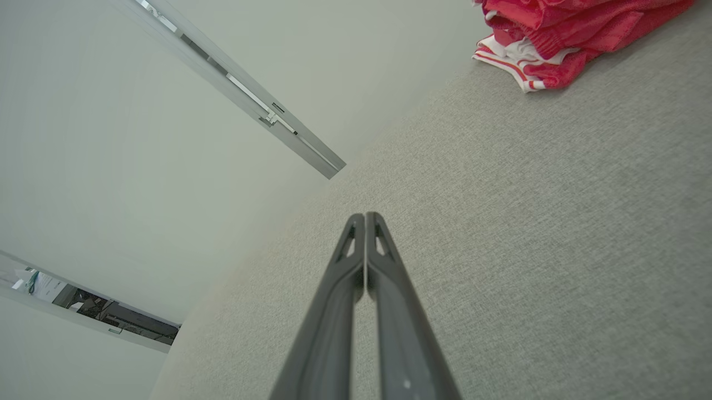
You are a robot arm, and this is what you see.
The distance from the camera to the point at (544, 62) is 0.239 metres.
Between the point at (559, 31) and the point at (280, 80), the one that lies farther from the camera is the point at (280, 80).
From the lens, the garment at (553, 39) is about 0.204 metres away.
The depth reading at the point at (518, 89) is 0.261 metres.
